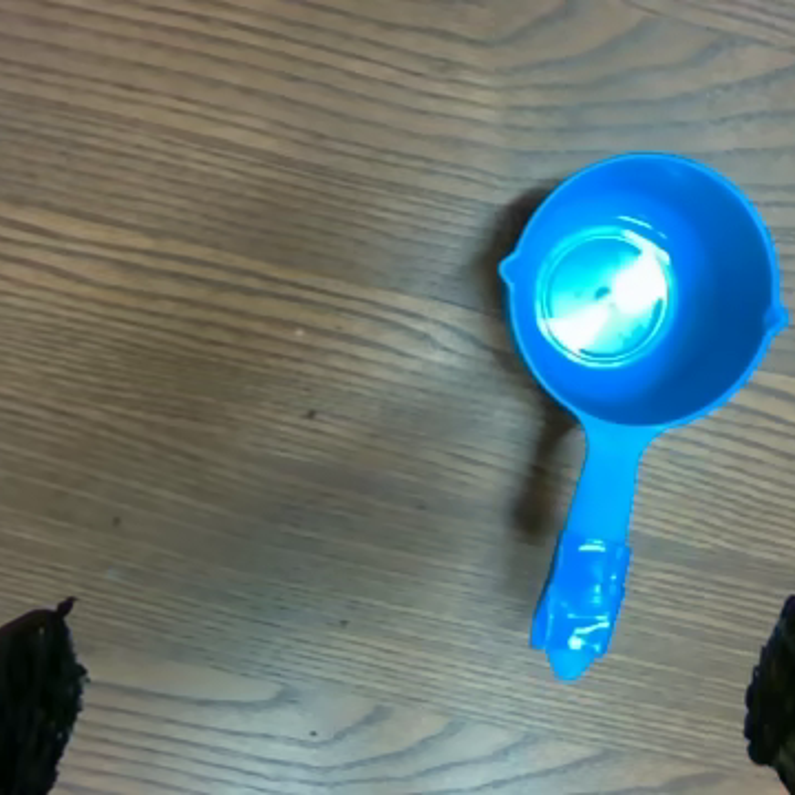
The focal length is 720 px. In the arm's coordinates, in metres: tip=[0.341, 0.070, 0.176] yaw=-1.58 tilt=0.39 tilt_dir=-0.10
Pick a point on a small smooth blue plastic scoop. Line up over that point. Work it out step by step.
Small smooth blue plastic scoop: pixel (639, 272)
Going straight down, the gripper lands at: (408, 452)
Error right in the image ≈ 0.085 m
Error up in the image ≈ 0.070 m
Image right, in the arm's axes = (cos(yaw), sin(yaw)) = (cos(-1.58), sin(-1.58)) = (-0.009, -1.000)
Image up, in the arm's axes = (-sin(yaw), cos(yaw)) = (1.000, -0.009)
Move = error right · image right + error up · image up = 0.085 · (-0.009, -1.000) + 0.070 · (1.000, -0.009) = (0.069, -0.086) m
Target = tip + move = (0.341, 0.070) + (0.069, -0.086) = (0.410, -0.016) m
Length of the move = √(0.069² + (-0.086)²) = 0.110 m
Lined up before moving (within 0.02 m)? 0.110 ≥ 0.02, so no
